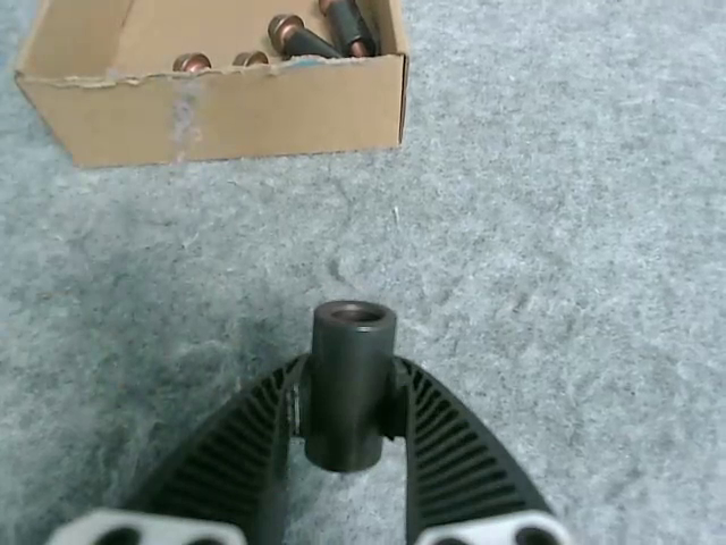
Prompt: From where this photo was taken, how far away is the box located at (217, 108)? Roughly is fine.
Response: 0.21 m

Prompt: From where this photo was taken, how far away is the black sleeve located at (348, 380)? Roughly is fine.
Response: 0.11 m

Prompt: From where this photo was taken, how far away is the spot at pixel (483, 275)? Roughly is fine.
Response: 0.21 m

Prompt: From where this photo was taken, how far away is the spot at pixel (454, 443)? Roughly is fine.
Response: 0.10 m

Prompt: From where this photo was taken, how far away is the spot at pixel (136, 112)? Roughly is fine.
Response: 0.21 m

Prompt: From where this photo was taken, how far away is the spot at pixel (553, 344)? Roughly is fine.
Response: 0.19 m

